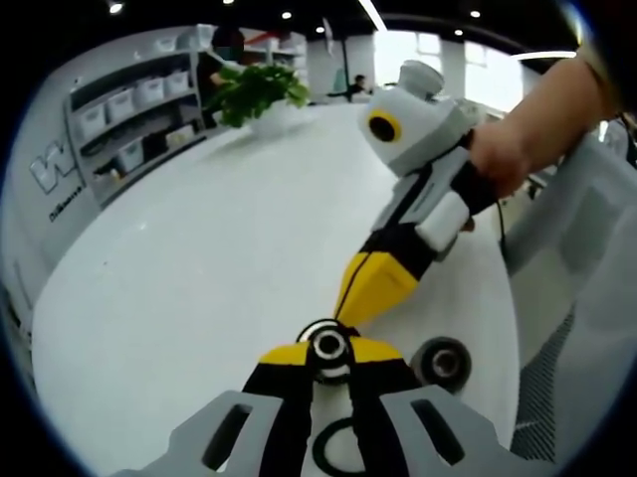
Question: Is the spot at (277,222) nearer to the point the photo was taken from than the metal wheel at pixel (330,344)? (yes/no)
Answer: No.

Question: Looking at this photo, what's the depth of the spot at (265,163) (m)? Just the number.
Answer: 0.435

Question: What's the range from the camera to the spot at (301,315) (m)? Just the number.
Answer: 0.160

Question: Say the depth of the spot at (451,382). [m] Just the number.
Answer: 0.090

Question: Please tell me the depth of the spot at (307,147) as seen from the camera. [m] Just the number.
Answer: 0.492

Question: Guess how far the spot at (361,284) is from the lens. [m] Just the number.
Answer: 0.112

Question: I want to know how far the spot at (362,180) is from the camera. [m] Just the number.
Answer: 0.320

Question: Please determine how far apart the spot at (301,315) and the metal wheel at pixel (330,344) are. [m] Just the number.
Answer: 0.046

